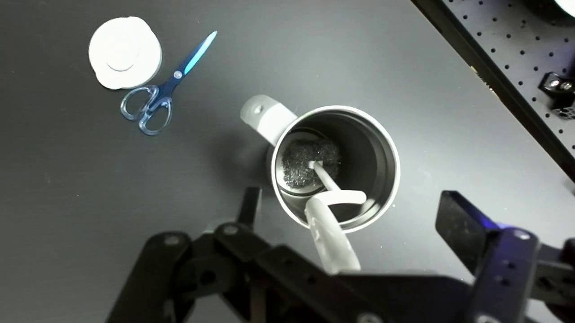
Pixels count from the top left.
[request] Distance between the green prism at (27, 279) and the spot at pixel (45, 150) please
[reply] Not in view.
